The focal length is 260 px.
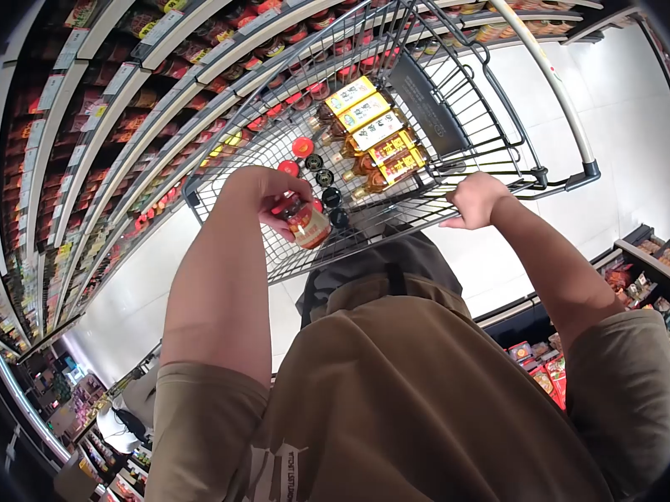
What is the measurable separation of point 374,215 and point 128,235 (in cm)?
168.1

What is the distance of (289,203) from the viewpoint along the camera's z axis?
418mm

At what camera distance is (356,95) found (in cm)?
65.2

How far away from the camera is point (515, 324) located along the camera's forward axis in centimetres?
112.7

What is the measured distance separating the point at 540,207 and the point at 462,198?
1.18 meters

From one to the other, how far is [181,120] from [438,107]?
2.694 ft

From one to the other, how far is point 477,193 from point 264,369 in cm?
40.6

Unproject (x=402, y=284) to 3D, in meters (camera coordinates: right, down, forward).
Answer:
(0.136, 0.068, 0.510)

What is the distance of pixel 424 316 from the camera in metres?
0.33

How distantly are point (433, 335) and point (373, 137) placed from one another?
58.6 cm

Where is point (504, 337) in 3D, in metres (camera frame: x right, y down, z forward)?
(0.939, 0.479, 1.147)

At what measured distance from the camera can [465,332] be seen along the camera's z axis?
0.27m

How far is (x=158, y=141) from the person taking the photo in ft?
2.41

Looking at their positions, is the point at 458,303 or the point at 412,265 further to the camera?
the point at 412,265

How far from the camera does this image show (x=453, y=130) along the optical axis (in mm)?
501

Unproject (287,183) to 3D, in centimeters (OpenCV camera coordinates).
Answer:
(-7.3, -10.6, 38.8)

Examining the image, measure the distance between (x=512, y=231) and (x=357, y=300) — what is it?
32.1 cm

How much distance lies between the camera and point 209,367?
0.16 metres

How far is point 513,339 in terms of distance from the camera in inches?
43.22
